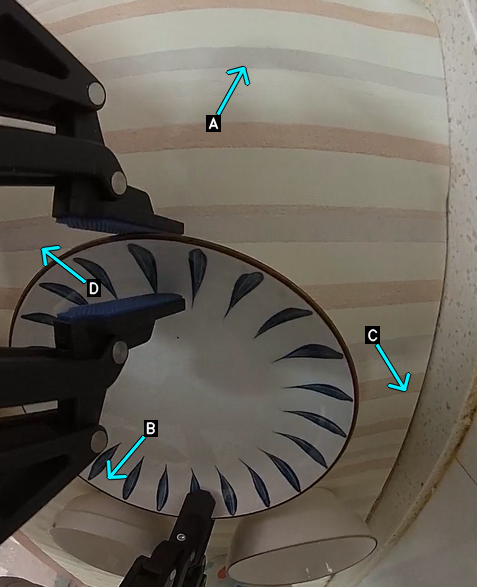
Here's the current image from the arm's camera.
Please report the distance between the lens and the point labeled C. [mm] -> 206 millimeters
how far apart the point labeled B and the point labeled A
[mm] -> 271 millimeters
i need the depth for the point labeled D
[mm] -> 160 millimeters
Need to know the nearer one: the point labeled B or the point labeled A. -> The point labeled A
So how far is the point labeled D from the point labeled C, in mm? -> 285 millimeters
